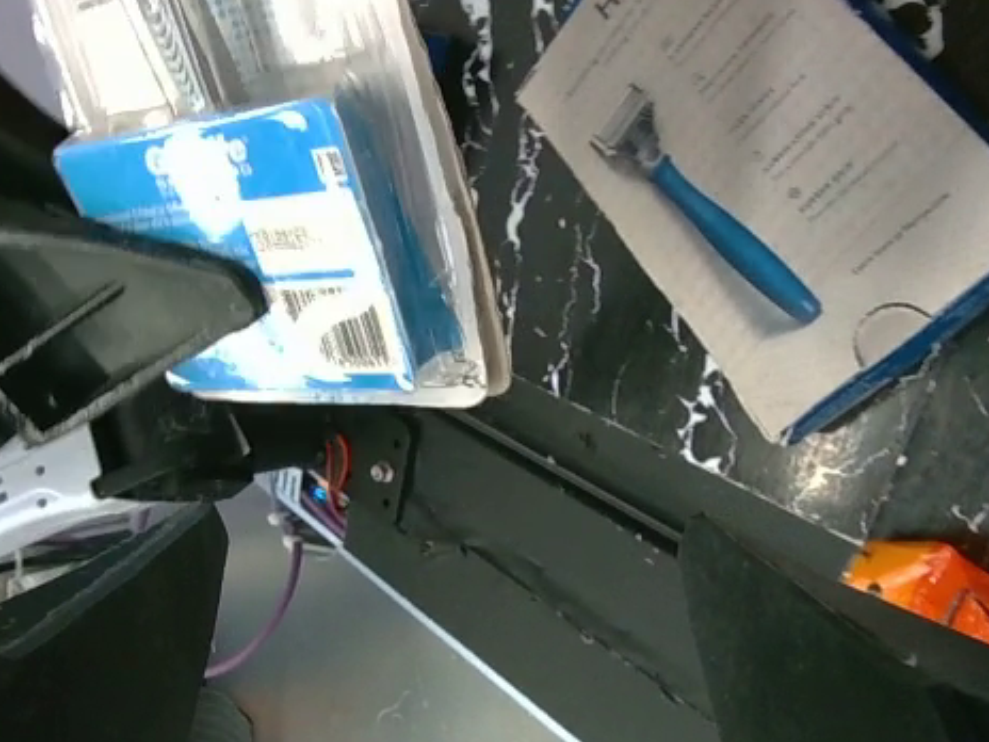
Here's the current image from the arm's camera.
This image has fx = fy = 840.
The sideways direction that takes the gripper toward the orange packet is right.
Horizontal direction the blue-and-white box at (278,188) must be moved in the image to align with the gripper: right.
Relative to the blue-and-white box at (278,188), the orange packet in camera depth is farther.
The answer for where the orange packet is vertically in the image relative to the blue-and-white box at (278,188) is down.
